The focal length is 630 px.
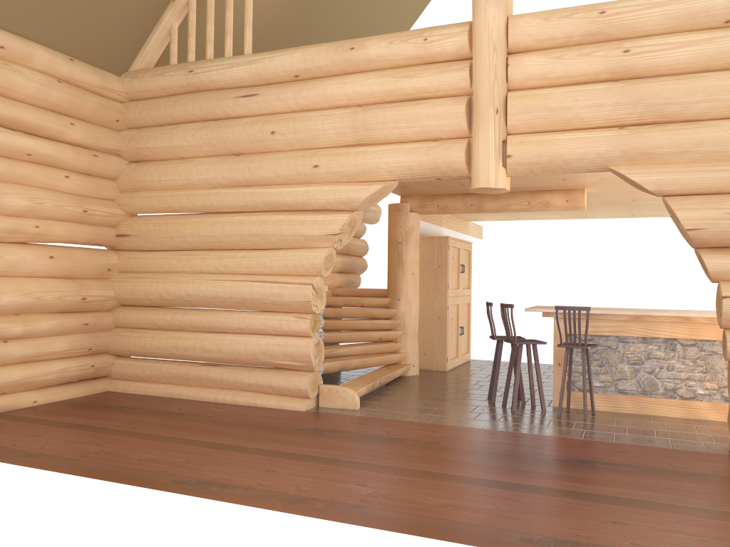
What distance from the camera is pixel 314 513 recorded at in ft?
14.0

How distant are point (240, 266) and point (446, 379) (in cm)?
402

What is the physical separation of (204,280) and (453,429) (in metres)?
3.67

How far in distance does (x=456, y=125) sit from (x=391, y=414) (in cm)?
341

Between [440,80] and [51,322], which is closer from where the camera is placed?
[440,80]

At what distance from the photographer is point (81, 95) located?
8.15 meters

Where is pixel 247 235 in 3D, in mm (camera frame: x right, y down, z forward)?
(-1493, -486, 8051)

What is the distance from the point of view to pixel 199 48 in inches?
379

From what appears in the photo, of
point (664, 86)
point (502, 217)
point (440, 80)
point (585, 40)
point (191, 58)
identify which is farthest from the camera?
point (502, 217)

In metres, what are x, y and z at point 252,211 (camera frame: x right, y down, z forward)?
(-1.46, -0.80, 8.20)

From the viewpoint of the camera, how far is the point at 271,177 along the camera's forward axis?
7888 mm

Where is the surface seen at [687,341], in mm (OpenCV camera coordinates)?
(3867, 816, 7578)

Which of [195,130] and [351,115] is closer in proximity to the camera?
[351,115]

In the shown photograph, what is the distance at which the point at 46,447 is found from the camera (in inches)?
228

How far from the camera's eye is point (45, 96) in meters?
7.66

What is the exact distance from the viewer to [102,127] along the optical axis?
8552mm

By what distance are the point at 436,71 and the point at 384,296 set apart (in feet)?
15.4

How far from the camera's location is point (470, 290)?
12765 mm

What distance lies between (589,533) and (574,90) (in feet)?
14.4

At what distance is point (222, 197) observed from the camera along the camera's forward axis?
8.19 m

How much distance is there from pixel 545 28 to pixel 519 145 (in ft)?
4.10

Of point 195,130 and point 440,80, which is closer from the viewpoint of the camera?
point 440,80

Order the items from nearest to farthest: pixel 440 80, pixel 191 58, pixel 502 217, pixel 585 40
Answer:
pixel 585 40
pixel 440 80
pixel 191 58
pixel 502 217
